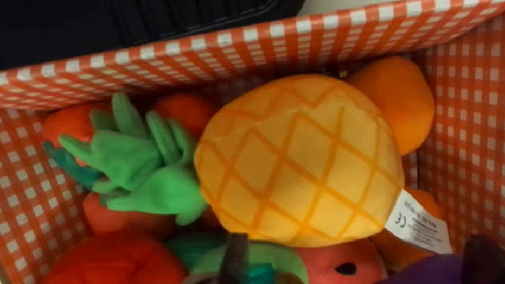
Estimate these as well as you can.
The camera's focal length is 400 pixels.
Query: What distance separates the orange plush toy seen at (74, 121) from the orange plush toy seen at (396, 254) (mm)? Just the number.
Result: 201
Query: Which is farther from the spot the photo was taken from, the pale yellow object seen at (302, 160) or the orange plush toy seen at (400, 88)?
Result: orange plush toy
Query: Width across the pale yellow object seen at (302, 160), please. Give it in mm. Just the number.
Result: 89
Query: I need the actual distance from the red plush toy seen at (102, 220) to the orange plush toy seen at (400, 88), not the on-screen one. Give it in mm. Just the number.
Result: 188
